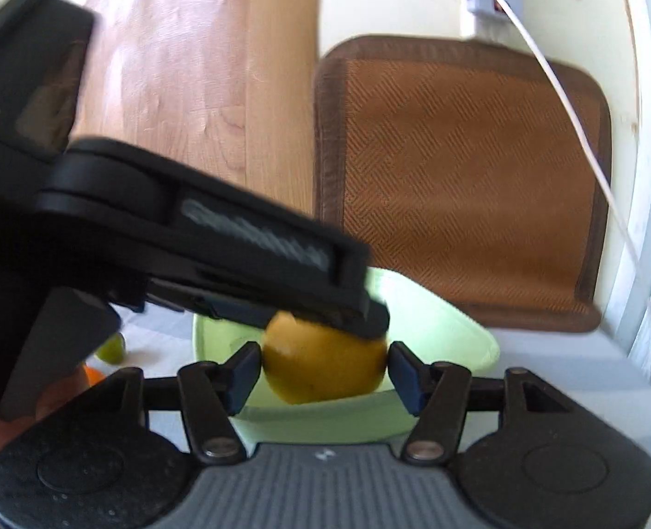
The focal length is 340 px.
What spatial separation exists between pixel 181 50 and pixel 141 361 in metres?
0.404

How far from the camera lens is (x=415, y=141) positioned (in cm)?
35.7

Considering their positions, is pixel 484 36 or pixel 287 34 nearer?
pixel 484 36

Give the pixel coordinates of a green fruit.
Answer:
(112, 349)

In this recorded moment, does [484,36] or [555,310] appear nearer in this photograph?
[484,36]

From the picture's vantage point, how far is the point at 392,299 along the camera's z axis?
0.961 ft

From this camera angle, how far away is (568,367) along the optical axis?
0.242 metres

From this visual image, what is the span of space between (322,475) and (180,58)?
50.6 centimetres

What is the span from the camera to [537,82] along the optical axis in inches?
11.80

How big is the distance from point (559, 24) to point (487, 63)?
151 mm

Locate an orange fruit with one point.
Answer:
(93, 375)

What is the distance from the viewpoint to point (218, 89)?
392 mm

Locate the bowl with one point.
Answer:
(442, 335)

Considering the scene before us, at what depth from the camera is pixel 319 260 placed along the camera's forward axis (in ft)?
0.271

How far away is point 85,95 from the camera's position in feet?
1.399

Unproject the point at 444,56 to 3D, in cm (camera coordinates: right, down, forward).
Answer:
(12.9, -22.5, 30.9)

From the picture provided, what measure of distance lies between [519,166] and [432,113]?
0.119 m

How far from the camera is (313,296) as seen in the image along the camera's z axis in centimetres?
8.1

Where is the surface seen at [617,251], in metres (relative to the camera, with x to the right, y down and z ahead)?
(0.406, -0.019, 0.352)

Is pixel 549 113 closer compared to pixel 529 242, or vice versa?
pixel 549 113
